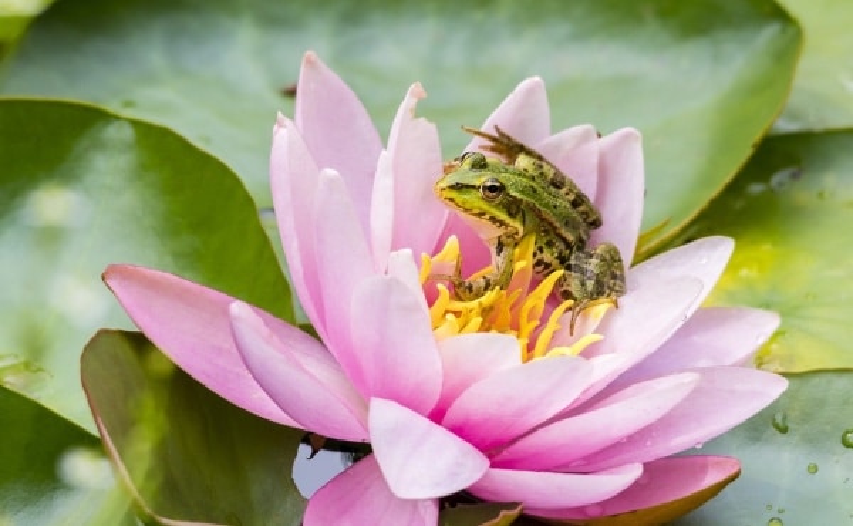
(1) Tell me the distance from the viewpoint to the flower center. (Unit: centimeters) Roughly is fine. Tell me briefly.
Solution: Close to 31 centimeters.
(2) Can u tell how long the flower center is
(Unit: centimeters) Roughly is fine. Tell me briefly.
Solution: Roughly 4 centimeters at its longest.
(3) depth of the pink petal at (695, 415)
(Unit: centimeters) Roughly is fine. Tell me briefly.
Solution: About 28 centimeters.
(4) Tell me the distance from the viewpoint to the frog at (525, 212). (Unit: centimeters) Roughly is fine. Tell me briefly.
Solution: Around 31 centimeters.
